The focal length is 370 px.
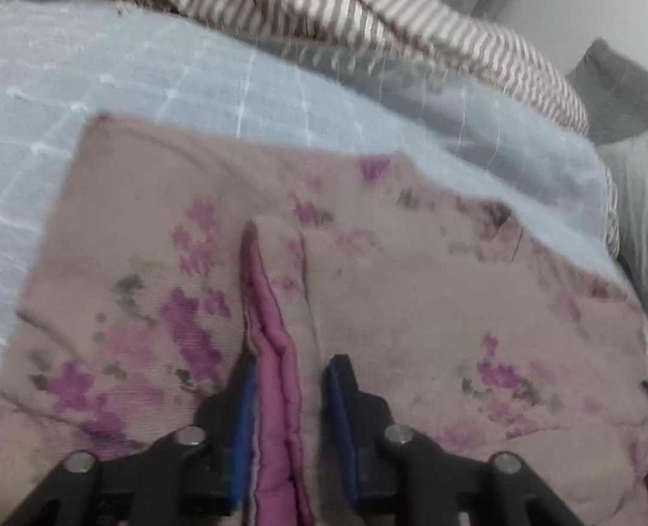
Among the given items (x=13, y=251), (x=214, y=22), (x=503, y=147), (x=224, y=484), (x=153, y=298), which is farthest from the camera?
(x=503, y=147)

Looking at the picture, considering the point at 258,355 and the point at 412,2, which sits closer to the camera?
the point at 258,355

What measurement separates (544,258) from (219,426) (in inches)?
15.68

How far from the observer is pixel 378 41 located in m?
0.497

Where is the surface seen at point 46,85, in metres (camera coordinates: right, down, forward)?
(-0.255, -0.173, 0.243)

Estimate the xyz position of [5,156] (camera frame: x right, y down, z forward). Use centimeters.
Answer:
(-21.9, -7.8, 17.6)

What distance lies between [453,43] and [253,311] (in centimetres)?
62.6

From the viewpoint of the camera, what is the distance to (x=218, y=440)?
75mm

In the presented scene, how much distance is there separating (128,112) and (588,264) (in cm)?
75.3

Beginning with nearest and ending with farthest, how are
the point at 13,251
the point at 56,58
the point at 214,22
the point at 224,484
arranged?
the point at 224,484 < the point at 13,251 < the point at 56,58 < the point at 214,22

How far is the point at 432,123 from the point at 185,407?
57.6 cm

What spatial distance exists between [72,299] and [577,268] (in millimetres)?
497

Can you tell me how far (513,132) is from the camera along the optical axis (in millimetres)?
568

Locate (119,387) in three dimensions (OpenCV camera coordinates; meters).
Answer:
(-0.057, 0.035, 0.087)

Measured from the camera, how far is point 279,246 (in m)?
0.144

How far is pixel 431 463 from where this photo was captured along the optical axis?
0.220 feet

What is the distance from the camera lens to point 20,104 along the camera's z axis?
0.213m

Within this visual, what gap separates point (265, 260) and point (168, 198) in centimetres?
4.7

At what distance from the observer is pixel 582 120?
0.764 metres

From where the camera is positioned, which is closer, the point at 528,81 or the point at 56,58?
the point at 56,58

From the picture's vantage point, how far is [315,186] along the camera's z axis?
24.2cm

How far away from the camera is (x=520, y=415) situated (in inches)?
5.96

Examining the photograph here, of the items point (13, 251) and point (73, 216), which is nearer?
point (73, 216)
